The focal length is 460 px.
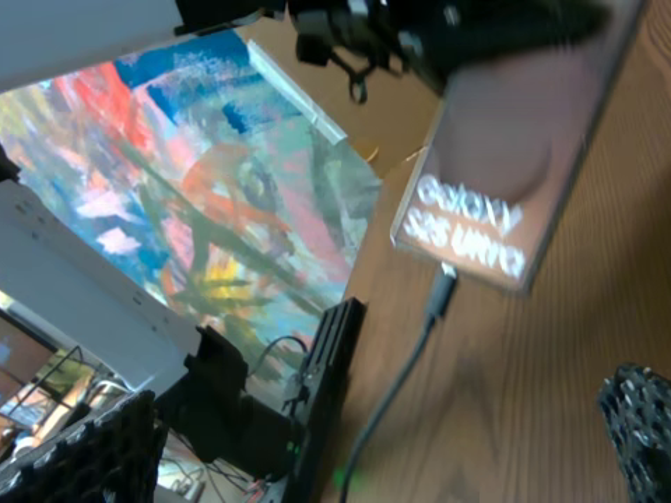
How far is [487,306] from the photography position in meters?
0.412

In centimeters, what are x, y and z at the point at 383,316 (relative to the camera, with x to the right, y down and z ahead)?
(5.9, 7.8, 54.3)

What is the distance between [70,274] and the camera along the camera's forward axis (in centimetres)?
35.4

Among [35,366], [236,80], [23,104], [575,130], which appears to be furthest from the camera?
[35,366]

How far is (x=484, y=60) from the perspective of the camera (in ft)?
0.702

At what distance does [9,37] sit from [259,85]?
61.8 cm

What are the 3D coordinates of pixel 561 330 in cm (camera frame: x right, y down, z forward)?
(17.0, 5.9, 33.0)

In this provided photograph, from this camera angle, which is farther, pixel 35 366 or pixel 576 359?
pixel 35 366

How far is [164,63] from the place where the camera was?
880mm

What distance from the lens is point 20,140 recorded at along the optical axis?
45.07 inches

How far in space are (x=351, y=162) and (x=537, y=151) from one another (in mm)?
731

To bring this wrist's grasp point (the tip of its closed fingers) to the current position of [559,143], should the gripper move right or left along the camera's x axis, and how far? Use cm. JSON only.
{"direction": "right", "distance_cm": 8.9}

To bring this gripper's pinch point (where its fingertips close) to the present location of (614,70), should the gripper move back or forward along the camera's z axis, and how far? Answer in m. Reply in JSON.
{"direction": "forward", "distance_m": 0.083}

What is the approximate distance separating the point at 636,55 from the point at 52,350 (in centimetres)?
170.2

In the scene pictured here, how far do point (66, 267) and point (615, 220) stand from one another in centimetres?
43.4

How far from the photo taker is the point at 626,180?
37.6 centimetres

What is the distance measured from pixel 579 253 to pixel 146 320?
0.363m

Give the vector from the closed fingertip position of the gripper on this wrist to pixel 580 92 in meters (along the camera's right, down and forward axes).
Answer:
(0.097, -0.101, 0.088)

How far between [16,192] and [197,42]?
0.580m

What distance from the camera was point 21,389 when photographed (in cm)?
191.9

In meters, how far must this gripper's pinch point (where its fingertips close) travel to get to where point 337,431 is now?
0.399

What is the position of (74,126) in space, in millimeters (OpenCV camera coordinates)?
(-590, -285, 1061)

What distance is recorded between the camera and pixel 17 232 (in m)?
0.337

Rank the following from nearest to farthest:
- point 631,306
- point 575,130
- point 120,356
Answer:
point 575,130, point 631,306, point 120,356

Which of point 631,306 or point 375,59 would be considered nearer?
point 375,59

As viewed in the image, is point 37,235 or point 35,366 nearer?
point 37,235

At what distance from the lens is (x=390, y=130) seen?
2.673ft
